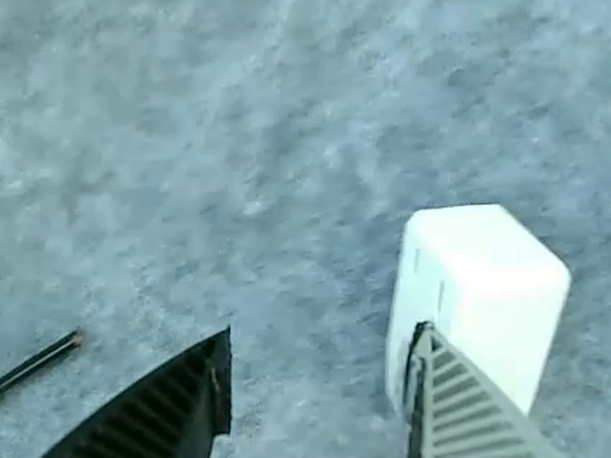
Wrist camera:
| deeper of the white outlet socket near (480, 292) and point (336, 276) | Point (336, 276). |
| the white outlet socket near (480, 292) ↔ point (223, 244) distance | 5.6 centimetres. |
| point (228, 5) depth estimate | 12.7 centimetres. |
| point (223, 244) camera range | 14.3 centimetres. |
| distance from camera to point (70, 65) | 13.0 centimetres. |
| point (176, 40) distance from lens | 12.9 centimetres. |
